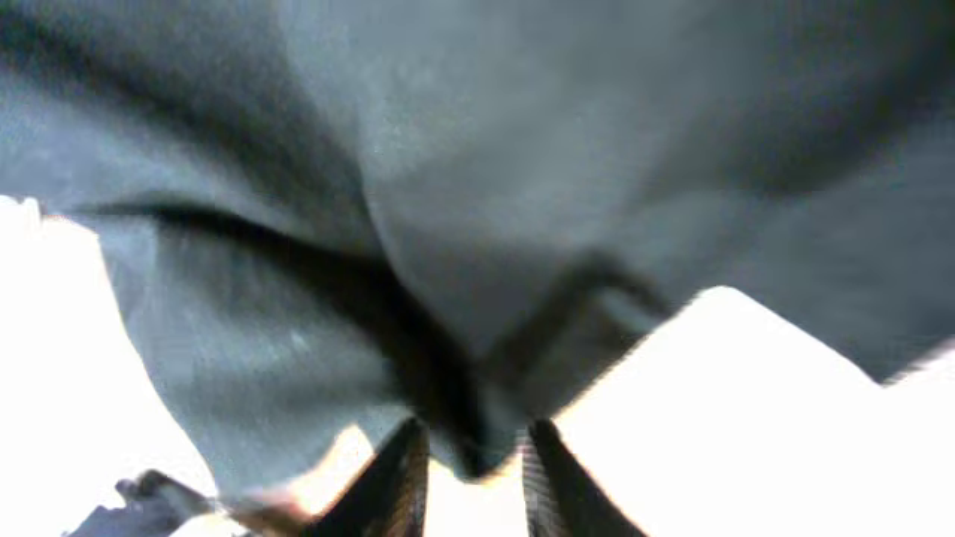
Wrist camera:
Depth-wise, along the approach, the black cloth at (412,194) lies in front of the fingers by 7.5 centimetres.
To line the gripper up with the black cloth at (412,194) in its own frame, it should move 1.9 centimetres left and 2.9 centimetres up.
